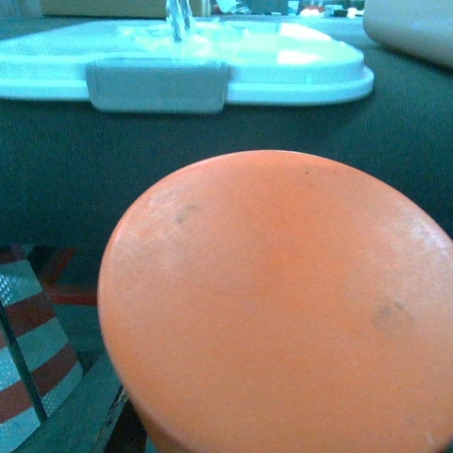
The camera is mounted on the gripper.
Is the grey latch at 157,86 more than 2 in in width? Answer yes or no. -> No.
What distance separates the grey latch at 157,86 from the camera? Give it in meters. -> 0.165 m.
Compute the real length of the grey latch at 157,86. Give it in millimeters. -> 61 mm.
